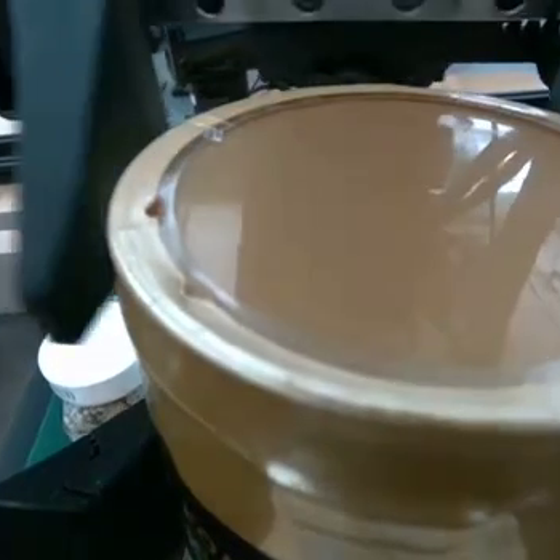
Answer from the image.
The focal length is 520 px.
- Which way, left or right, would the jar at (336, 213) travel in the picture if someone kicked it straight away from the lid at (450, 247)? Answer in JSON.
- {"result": "left"}
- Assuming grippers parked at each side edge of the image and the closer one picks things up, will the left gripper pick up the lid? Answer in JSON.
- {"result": "no"}
